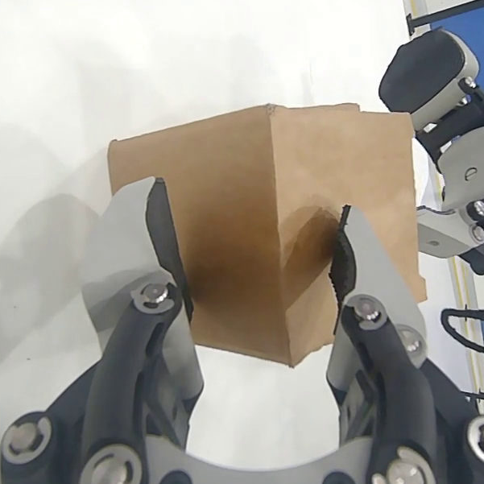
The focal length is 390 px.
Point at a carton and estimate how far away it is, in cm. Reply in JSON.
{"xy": [299, 188], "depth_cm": 11.9}
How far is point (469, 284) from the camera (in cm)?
376.5
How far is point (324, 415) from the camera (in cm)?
32.6
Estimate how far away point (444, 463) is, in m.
0.069
